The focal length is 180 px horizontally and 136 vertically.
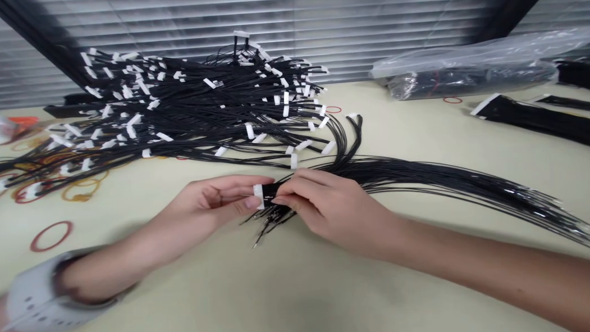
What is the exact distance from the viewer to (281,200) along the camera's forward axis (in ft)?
0.560

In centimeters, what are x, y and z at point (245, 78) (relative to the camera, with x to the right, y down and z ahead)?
(-10.1, -23.1, 33.2)

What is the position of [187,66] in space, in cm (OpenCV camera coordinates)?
(-22.8, -27.9, 33.9)

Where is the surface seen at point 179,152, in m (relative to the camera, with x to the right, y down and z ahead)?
(-0.186, -0.029, 0.271)

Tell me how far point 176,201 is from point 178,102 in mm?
289

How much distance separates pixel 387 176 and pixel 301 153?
0.402 ft

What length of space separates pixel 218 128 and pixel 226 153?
0.262 ft

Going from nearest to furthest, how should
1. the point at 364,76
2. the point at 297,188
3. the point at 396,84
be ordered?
the point at 297,188 < the point at 396,84 < the point at 364,76

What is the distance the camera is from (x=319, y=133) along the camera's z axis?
1.018 feet

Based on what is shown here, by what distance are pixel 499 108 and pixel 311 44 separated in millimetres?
470

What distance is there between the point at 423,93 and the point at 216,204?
1.550ft

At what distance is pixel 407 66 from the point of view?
368 millimetres

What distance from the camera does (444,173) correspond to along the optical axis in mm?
234

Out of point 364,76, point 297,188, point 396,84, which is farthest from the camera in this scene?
point 364,76

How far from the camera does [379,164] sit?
246mm

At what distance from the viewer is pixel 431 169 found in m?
0.239

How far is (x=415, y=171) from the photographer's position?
23.8cm

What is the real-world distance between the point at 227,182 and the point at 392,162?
0.216m

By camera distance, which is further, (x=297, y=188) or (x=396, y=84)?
(x=396, y=84)

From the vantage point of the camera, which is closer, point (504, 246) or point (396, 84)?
point (504, 246)

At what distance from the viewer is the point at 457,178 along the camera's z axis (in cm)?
23.0

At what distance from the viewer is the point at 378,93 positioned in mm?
429
